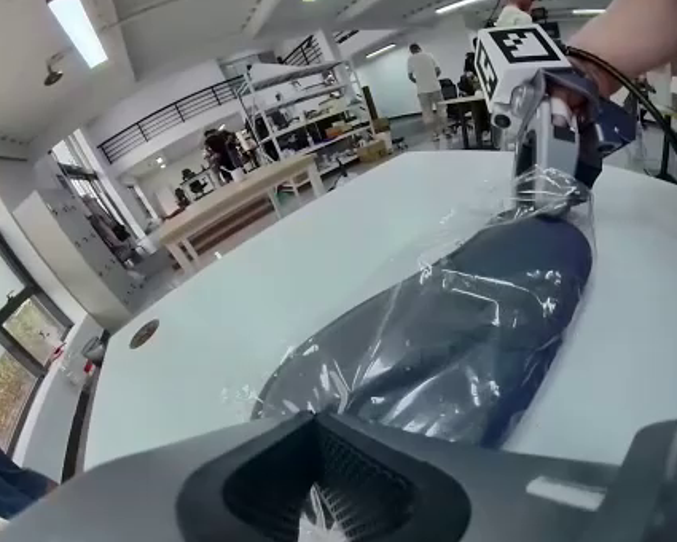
### Looking at this photo, what's the depth of pixel (330, 310) in metres? Leave out the unit.
0.218

### Roughly how much farther back than pixel (128, 420) is pixel (120, 279) in metres? Leave out the unit.
2.320

### Give me the range from the camera to pixel (231, 260). Give it in metres. Leave out the unit.
0.384

### Estimate how far from the lens pixel (494, 179) is. Give it in metres. Leave out the unit.
0.353

### Is pixel (344, 85) further away from the camera than pixel (313, 235)?
Yes

